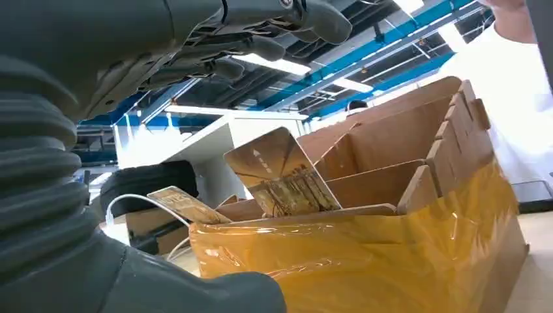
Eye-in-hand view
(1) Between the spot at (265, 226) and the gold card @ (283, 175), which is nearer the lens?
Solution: gold card @ (283, 175)
